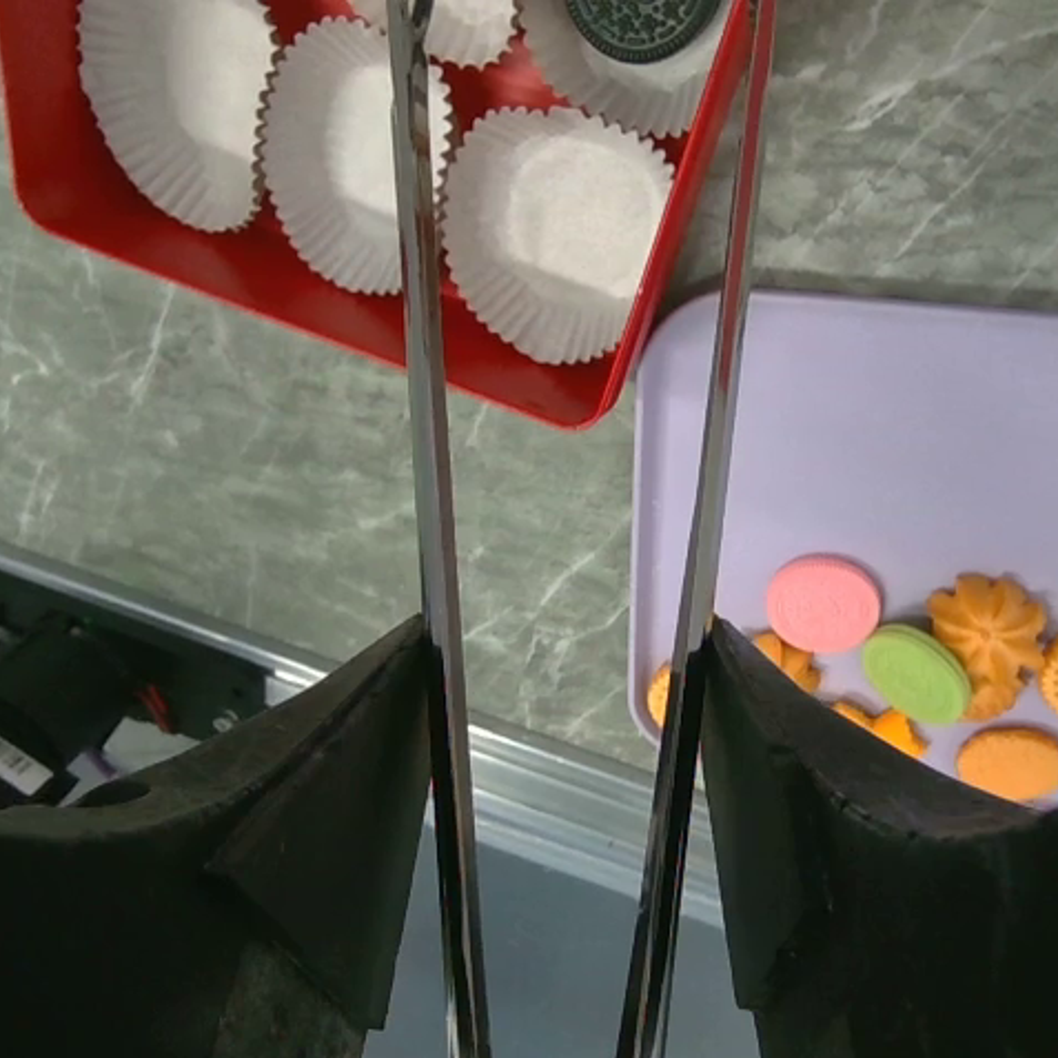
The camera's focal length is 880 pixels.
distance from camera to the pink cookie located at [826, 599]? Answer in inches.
About 13.5 inches.
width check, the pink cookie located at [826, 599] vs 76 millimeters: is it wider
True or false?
False.
